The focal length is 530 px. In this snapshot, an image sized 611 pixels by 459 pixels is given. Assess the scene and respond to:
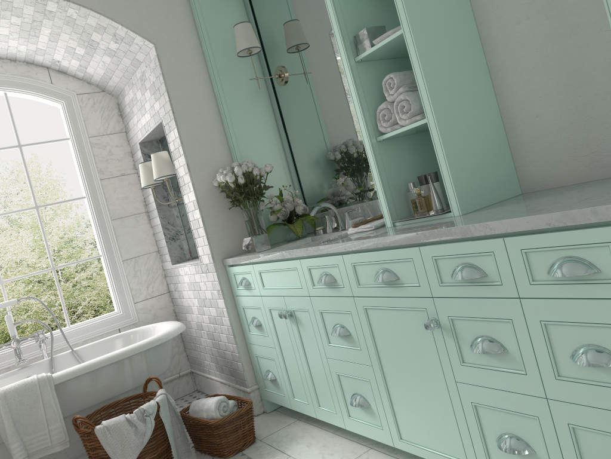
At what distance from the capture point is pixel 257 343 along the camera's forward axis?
11.9 ft

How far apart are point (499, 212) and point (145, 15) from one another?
2913mm

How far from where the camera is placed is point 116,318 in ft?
14.8

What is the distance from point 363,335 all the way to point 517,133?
1200 millimetres

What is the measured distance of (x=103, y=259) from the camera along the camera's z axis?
4.54m

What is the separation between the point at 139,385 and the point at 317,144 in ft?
6.77

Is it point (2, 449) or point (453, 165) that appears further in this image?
point (2, 449)

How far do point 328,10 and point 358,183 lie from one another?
46.7 inches

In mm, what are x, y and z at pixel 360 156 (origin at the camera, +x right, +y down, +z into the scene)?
(356, -328, 3411)

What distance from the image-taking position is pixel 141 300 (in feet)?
15.2

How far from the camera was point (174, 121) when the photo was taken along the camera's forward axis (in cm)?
376

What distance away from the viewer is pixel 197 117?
386cm

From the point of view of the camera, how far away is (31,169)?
8.96 metres

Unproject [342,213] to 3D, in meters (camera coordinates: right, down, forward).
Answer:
(0.26, 0.04, 3.69)

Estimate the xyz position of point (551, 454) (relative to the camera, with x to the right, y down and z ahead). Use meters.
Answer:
(0.85, 0.85, 1.82)

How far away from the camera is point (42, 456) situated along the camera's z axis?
123 inches

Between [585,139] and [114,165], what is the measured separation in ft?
12.4

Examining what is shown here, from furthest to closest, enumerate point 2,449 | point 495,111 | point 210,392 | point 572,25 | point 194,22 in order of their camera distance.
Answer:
point 210,392 → point 194,22 → point 2,449 → point 495,111 → point 572,25

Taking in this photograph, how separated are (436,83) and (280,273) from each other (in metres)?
1.45

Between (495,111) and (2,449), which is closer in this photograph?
(495,111)

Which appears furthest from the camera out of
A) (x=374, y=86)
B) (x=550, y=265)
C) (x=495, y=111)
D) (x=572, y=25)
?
(x=374, y=86)

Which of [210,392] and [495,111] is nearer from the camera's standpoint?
[495,111]

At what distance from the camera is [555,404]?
1.76m
